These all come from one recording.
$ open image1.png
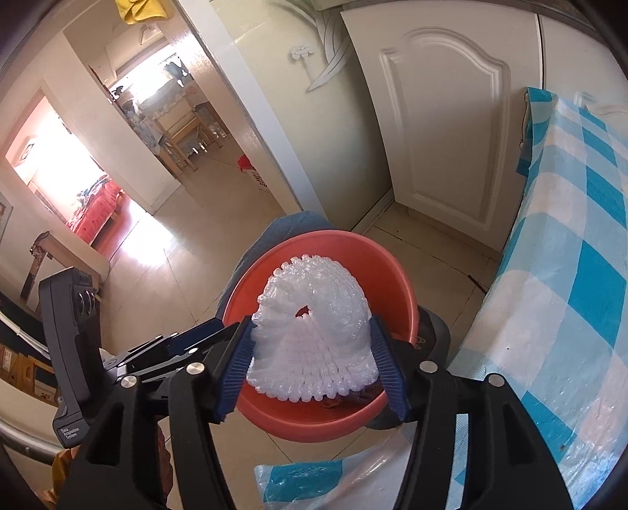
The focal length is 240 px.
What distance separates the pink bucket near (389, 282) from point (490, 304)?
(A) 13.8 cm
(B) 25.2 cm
(A)
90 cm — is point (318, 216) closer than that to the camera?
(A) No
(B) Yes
(B)
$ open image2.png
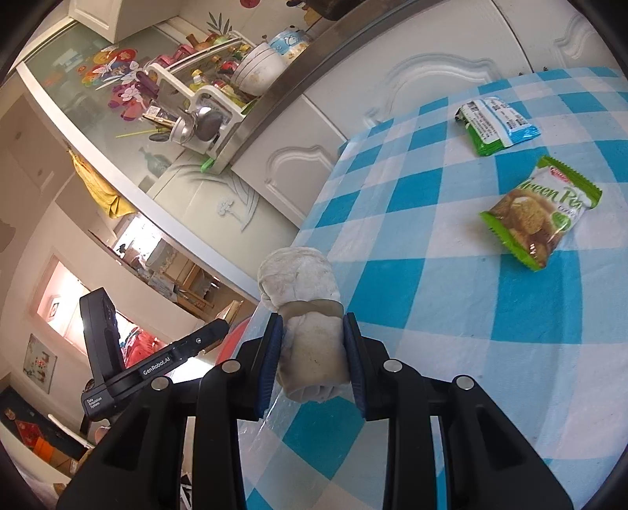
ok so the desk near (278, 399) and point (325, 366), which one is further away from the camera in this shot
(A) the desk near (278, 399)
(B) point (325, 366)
(A)
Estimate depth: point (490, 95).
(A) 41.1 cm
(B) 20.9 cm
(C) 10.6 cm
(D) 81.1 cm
(B)
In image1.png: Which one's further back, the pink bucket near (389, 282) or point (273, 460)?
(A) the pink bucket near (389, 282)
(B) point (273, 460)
(B)
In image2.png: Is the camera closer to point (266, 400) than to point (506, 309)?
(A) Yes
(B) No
(A)
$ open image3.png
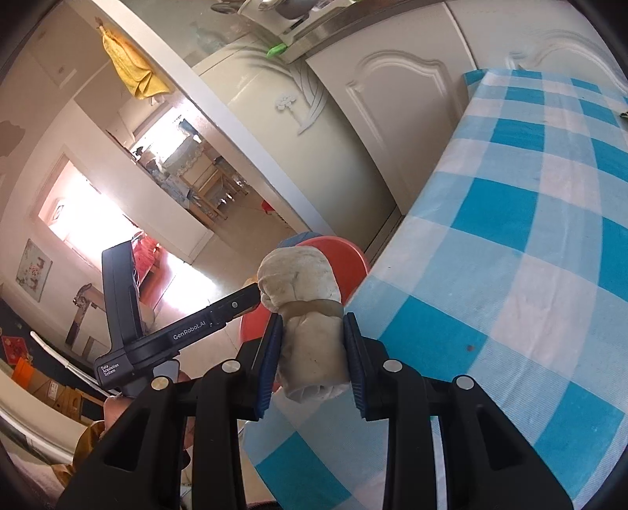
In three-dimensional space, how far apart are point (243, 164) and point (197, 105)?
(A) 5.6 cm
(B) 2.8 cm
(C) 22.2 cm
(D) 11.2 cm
(C)
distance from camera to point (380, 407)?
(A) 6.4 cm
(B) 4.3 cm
(A)
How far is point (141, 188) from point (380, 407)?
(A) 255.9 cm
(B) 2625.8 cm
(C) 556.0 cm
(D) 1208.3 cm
(A)
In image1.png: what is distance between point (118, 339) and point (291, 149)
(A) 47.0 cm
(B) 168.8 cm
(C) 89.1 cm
(B)
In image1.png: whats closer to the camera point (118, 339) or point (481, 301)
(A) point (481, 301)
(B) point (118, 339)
(A)
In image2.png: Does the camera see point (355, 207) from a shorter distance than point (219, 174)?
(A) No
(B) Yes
(B)
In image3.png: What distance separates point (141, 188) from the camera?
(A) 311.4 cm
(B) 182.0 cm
(B)
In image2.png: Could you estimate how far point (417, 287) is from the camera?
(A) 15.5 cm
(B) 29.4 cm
(A)
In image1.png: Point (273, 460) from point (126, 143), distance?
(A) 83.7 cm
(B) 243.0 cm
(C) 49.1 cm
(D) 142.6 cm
(B)
